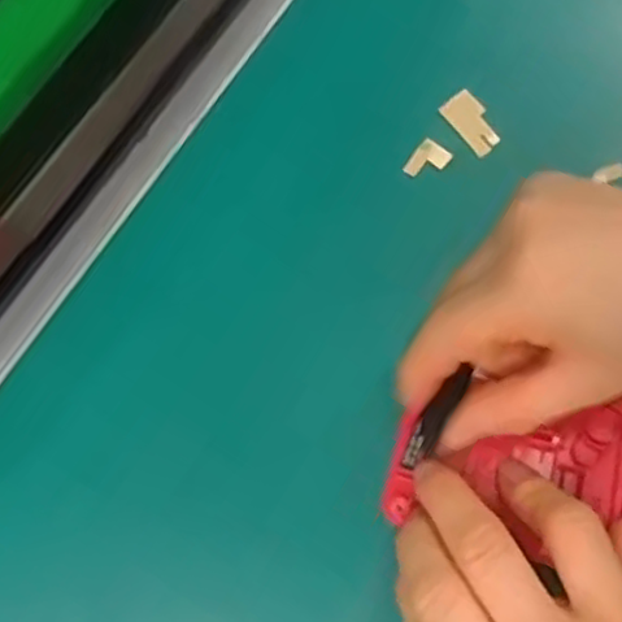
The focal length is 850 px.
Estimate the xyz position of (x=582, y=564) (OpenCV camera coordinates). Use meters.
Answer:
(0.079, 0.074, 0.249)

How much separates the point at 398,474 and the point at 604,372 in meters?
0.082

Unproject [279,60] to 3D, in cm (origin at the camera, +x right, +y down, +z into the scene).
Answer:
(-2.8, -22.5, 75.6)

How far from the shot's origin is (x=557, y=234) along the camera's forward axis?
24.7 centimetres

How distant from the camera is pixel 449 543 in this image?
0.841 ft

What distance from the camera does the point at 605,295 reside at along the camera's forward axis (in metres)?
0.246

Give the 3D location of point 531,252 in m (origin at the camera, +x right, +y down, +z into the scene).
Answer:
(0.066, -0.017, 0.249)

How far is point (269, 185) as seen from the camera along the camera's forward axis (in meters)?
0.802

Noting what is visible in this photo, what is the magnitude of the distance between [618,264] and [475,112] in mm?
118

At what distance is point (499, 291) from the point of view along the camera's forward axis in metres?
0.252

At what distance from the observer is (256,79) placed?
2.506ft

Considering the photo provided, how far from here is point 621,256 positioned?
244mm

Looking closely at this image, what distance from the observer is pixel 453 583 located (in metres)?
0.251

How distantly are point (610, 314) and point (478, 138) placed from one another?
116 millimetres

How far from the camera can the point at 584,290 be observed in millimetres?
247

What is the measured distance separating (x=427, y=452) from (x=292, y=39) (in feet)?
1.773

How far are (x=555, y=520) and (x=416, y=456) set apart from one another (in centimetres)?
5.7
